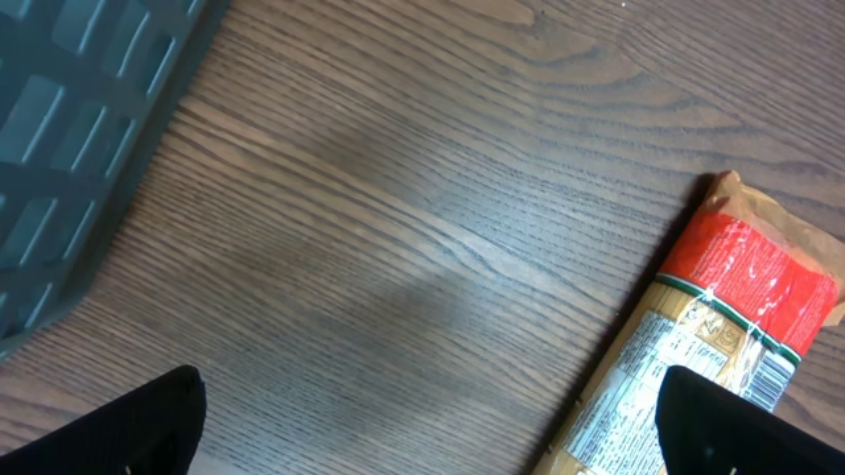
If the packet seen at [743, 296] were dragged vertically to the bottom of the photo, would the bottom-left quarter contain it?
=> no
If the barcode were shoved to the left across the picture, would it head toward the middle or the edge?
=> the middle
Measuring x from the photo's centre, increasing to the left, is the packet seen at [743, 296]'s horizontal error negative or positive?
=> negative
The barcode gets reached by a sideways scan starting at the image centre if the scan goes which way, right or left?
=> right
